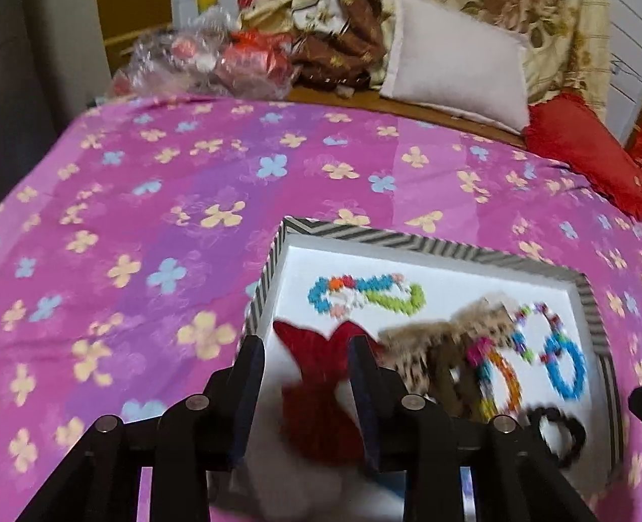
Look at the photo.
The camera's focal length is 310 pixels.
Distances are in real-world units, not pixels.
> Let me check the distance from pixel (411, 379) to pixel (103, 390). No need to be exact.
238 millimetres
> How far would I have to move to get from pixel (449, 98) to pixel (369, 498) in a straight line? No need to be exact.
764 millimetres
> closest to cam between pixel (103, 390) and pixel (352, 445)?
Pixel (352, 445)
> Quick one: depth of pixel (411, 379)? No need to be exact.
199 millimetres
